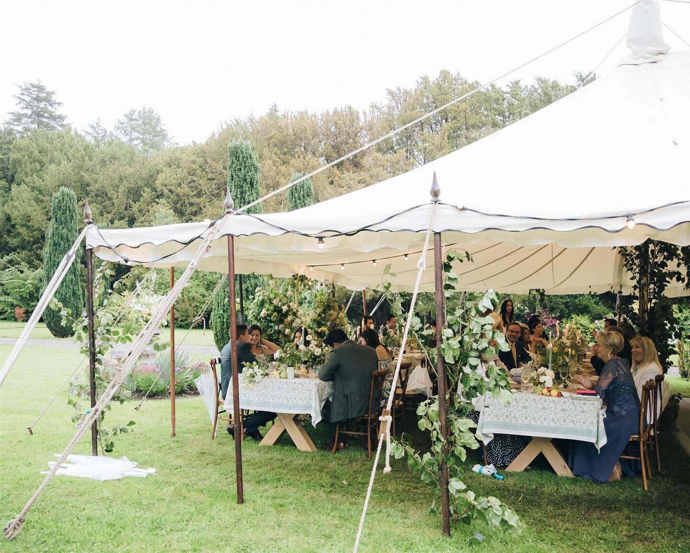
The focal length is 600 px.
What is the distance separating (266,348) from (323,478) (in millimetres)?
2740

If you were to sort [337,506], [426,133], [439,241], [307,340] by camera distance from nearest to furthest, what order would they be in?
1. [439,241]
2. [337,506]
3. [307,340]
4. [426,133]

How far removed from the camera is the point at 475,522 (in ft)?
14.0

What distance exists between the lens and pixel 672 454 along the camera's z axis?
623cm

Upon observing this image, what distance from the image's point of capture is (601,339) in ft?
17.9

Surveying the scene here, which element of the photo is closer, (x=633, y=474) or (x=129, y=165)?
(x=633, y=474)

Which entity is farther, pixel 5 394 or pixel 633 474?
pixel 5 394

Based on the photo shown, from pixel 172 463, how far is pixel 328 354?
1.88 metres

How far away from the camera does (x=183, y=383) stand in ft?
33.3

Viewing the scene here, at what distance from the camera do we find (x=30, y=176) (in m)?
30.2

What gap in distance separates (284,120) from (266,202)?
230 inches

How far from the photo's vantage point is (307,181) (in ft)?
56.5

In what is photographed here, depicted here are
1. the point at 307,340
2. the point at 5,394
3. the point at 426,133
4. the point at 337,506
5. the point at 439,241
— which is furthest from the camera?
the point at 426,133

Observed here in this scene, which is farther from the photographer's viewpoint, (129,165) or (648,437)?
(129,165)

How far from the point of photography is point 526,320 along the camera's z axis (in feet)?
51.3

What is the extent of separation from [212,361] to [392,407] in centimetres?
206

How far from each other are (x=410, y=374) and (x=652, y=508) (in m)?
3.90

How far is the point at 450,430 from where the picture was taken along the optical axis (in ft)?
13.8

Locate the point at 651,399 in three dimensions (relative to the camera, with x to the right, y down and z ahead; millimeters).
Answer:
(2802, 1120, 5504)

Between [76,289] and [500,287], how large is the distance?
15558 millimetres

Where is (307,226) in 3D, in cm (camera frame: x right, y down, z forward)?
(-26, -36, 428)

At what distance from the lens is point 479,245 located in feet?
24.2

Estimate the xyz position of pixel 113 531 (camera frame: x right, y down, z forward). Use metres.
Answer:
(-1.61, 1.78, 4.20)
